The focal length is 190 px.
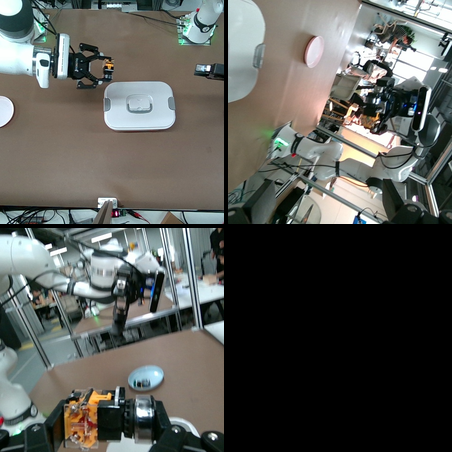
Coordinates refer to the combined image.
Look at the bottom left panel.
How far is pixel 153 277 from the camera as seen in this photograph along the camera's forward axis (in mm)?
492

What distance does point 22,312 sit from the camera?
4.470 ft

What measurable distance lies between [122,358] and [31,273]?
0.816m

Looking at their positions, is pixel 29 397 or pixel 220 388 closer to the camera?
pixel 220 388

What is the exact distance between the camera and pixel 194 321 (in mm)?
1332

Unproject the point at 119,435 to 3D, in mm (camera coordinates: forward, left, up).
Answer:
(132, -6, -67)

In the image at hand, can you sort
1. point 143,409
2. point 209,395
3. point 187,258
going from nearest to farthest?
point 143,409, point 209,395, point 187,258

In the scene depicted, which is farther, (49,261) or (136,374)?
(136,374)

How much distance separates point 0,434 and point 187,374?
2.991 feet

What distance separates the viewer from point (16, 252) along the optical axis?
1.767ft

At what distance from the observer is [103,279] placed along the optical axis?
20.80 inches

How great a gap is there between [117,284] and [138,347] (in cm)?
87.2

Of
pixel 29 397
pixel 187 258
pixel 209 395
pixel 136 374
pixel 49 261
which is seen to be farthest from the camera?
pixel 187 258

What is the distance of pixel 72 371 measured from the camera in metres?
1.303

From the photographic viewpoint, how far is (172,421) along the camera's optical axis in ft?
1.667

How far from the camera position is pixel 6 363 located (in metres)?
0.731

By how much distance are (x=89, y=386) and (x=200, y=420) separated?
0.609 m

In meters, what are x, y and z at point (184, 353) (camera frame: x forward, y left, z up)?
(1.077, -0.419, -0.080)

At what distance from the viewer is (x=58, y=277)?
0.584 m

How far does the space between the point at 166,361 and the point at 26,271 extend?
0.817 metres

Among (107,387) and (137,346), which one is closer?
(107,387)

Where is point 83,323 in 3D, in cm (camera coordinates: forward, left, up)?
(239.0, 35.0, 20.1)

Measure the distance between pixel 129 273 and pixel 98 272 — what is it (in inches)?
3.59
